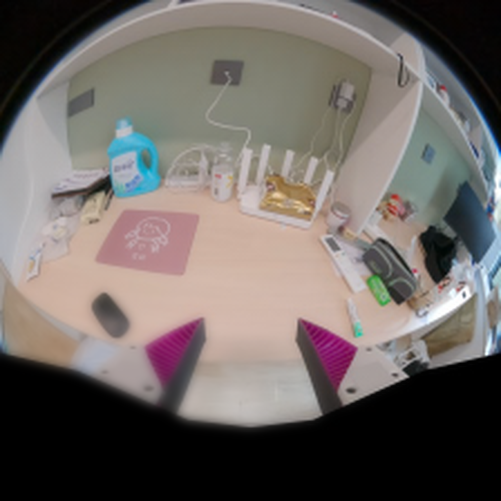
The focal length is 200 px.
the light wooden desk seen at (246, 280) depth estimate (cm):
43.4
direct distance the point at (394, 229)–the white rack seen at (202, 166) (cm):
84.2
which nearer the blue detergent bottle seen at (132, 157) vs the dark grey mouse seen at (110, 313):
dark grey mouse
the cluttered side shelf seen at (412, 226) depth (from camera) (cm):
78.8
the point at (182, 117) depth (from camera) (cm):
49.7
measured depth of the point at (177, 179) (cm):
62.0
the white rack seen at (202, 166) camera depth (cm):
57.6
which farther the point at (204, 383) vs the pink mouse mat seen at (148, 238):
point at (204, 383)
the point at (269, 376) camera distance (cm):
90.8
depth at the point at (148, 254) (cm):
43.3
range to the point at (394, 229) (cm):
71.2
